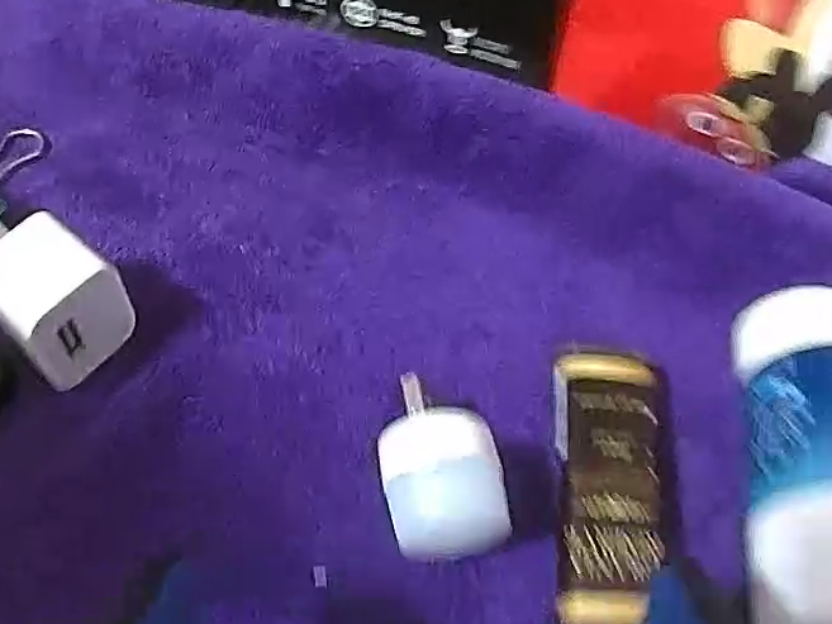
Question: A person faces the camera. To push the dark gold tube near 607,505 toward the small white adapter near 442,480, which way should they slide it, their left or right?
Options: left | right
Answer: right

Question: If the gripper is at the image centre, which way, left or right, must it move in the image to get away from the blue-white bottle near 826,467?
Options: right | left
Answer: left

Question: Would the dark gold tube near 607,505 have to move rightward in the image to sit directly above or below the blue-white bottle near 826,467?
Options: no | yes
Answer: yes

